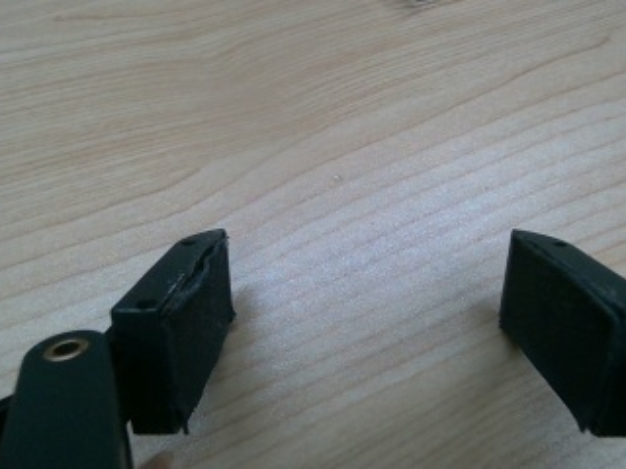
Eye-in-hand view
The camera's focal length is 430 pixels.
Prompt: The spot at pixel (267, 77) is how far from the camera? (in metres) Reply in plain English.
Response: Around 0.149 m.

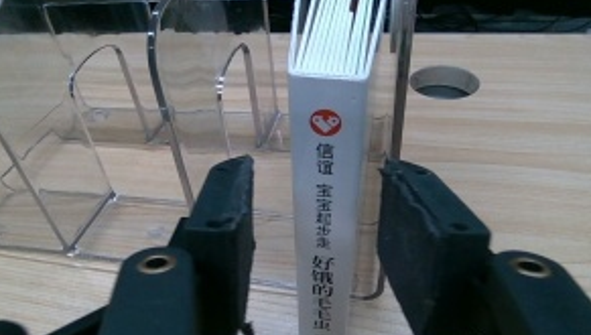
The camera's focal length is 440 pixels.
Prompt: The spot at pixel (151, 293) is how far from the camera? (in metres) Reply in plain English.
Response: Around 0.063 m.

